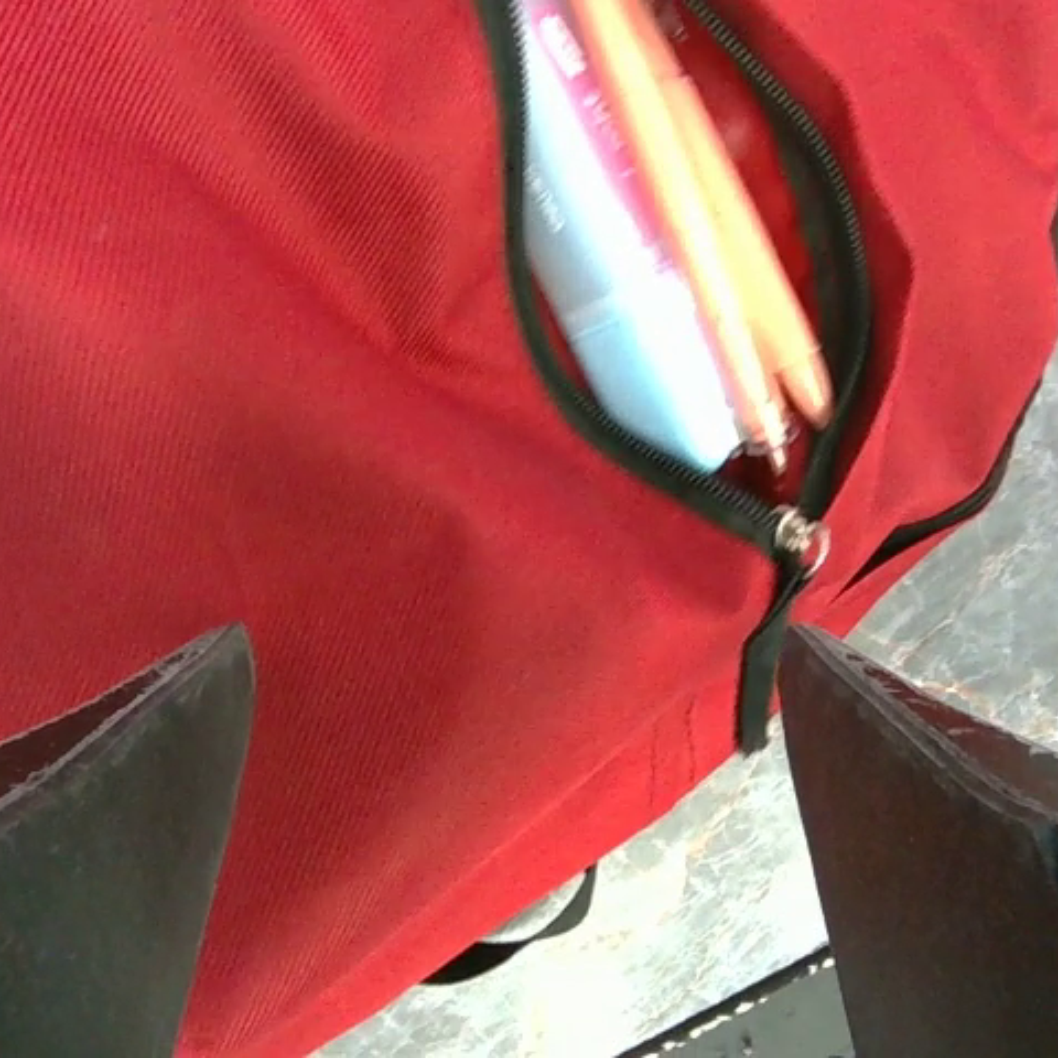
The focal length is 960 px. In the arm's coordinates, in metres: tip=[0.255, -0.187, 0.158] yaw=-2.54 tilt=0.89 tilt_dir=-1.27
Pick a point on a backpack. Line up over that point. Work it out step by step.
Backpack: pixel (76, 375)
Going straight down, the gripper lands at: (489, 638)
Gap right in the picture ≈ -0.062 m
Gap up in the picture ≈ 0.042 m
Picture right, in the arm's axes = (cos(yaw), sin(yaw)) = (cos(-2.54), sin(-2.54)) = (-0.824, -0.566)
Picture up, in the arm's axes = (-sin(yaw), cos(yaw)) = (0.566, -0.824)
Move = gap right × picture right + gap up × picture up = -0.062 × (-0.824, -0.566) + 0.042 × (0.566, -0.824) = (0.075, 0.000) m
New position = tip + move = (0.255, -0.187) + (0.075, 0.000) = (0.330, -0.187) m
Distance to move = √(0.075² + 0.000²) = 0.075 m
Lined up before moving (within 0.02 m)? 0.075 ≥ 0.02, so no
